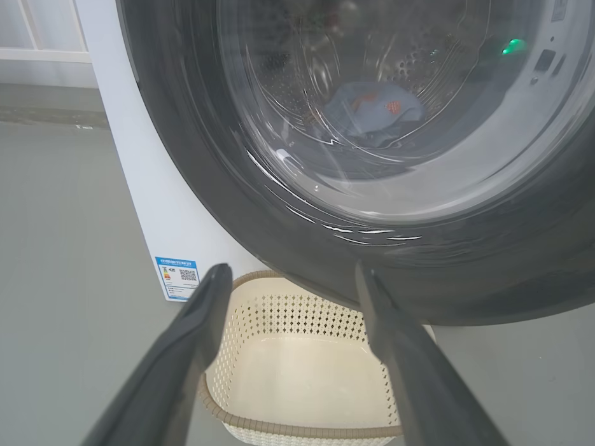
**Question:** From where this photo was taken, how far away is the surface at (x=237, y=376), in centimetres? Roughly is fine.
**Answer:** 45 cm

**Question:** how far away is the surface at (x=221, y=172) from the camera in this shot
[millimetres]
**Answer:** 333 mm

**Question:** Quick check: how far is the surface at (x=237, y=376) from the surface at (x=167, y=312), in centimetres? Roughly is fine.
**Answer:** 17 cm

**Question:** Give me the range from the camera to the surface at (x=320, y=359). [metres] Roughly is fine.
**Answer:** 0.50 m

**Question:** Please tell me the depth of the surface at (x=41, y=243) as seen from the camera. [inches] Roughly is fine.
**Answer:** 24 in

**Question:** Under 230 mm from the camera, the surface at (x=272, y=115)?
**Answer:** no

